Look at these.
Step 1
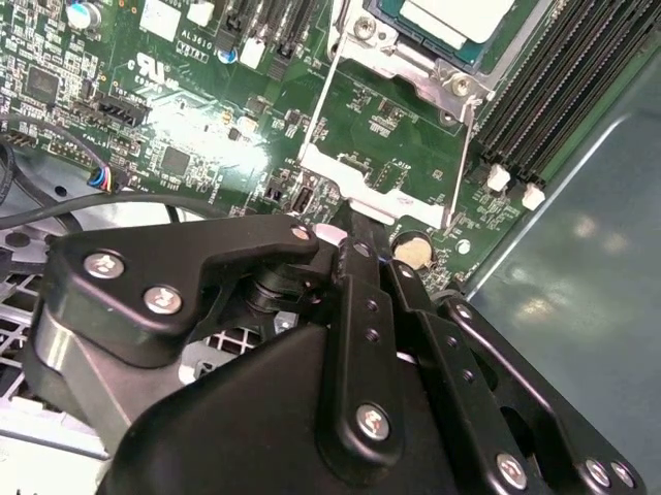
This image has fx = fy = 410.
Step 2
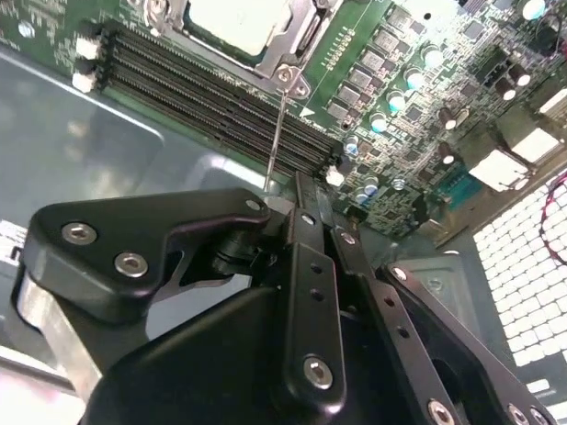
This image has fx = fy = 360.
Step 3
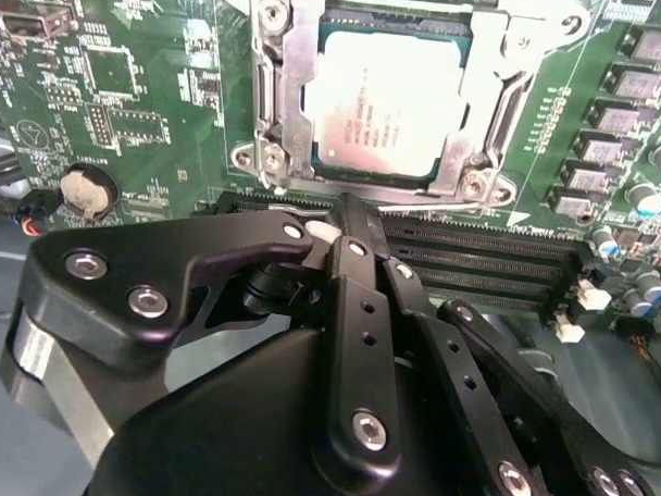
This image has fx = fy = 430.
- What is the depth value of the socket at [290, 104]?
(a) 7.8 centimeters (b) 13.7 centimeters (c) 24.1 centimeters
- b
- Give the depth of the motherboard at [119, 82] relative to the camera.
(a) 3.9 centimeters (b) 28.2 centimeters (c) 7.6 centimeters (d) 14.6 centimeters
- d
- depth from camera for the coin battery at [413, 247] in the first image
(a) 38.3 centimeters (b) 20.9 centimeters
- b
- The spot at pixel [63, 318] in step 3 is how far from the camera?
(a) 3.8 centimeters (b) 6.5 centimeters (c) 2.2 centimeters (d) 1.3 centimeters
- b
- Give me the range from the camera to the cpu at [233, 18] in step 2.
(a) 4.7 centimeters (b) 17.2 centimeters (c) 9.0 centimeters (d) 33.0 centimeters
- b
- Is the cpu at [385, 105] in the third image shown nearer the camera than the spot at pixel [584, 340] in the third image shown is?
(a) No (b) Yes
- b
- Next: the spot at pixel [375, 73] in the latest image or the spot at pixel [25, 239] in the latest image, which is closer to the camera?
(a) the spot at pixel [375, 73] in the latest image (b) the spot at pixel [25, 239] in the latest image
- a
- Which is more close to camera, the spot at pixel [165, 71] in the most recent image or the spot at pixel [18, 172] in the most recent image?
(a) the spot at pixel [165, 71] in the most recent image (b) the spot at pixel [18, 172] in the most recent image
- a
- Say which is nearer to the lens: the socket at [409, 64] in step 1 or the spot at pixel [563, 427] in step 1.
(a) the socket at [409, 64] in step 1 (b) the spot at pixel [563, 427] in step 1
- b
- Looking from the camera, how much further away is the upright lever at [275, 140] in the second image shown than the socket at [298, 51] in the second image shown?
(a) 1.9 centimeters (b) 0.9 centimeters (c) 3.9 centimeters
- c
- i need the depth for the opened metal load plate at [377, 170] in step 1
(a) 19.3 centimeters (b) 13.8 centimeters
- a
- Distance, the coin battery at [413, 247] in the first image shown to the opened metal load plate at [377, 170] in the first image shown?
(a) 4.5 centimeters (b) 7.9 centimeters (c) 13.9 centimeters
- a
